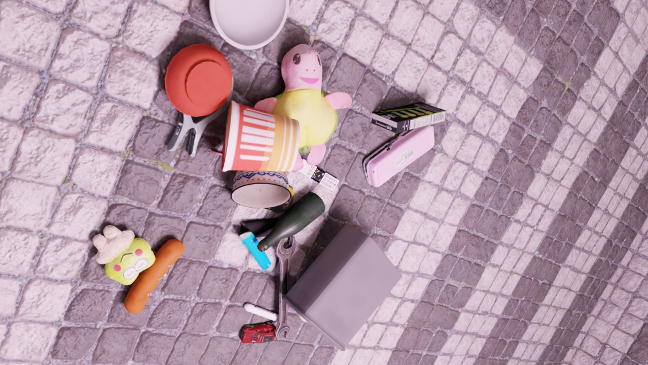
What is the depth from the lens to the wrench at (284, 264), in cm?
119.0
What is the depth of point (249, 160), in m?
1.027
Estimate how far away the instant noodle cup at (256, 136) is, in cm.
93.4
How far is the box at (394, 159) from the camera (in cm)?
124.0
